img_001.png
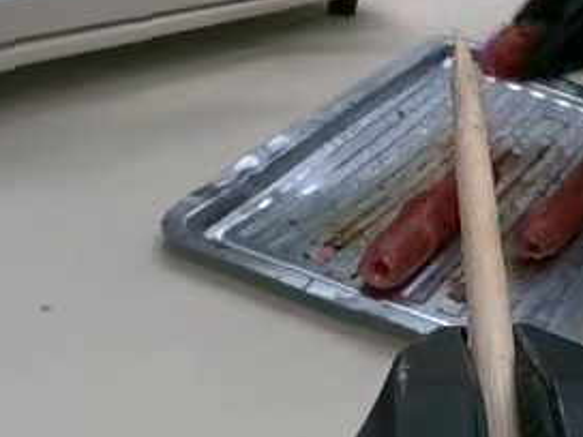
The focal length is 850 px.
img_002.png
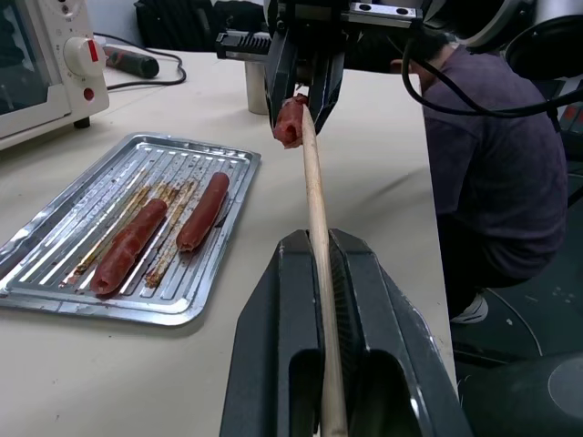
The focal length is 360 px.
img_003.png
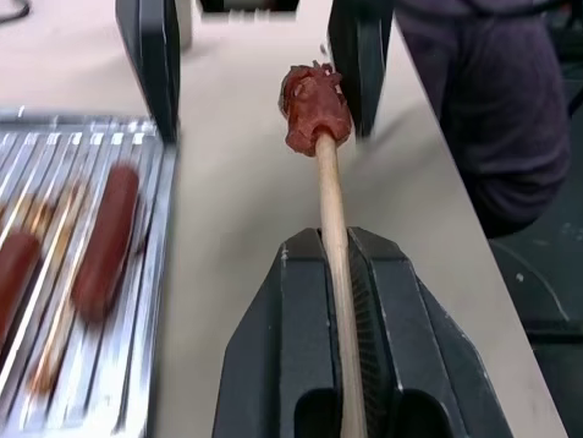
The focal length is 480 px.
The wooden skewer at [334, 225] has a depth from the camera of 4 in.
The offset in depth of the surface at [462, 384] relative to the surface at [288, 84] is -4 in.
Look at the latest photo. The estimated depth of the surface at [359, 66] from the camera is 6 in.
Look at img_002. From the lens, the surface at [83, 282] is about 8 in away.
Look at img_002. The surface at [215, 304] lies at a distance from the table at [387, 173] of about 9 in.
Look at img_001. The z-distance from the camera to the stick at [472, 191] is 5 in.
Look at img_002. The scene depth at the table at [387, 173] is 14 in.
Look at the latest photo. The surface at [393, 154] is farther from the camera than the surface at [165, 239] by 3 in.
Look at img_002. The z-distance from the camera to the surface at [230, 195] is 12 in.
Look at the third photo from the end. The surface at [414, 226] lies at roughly 11 in from the camera.
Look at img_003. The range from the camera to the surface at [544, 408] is 7 in.
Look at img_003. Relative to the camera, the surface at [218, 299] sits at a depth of 8 in.
